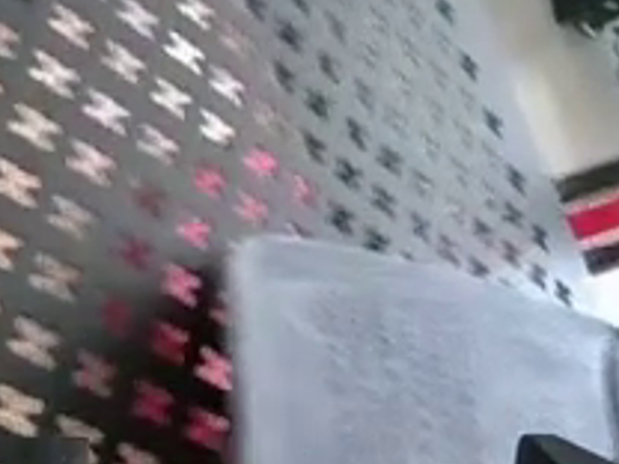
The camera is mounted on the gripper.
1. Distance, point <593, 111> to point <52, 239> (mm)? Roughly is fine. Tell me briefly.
About 2605 millimetres apart.
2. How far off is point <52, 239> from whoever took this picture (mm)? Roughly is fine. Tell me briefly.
155 millimetres from the camera.
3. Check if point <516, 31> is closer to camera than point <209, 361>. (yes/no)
no
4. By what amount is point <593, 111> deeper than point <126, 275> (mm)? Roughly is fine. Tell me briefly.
2458 millimetres more distance.
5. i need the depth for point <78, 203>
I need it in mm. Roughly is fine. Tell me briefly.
I'd say 163 millimetres.
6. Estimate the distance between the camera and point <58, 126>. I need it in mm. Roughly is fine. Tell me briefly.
That's 165 millimetres.
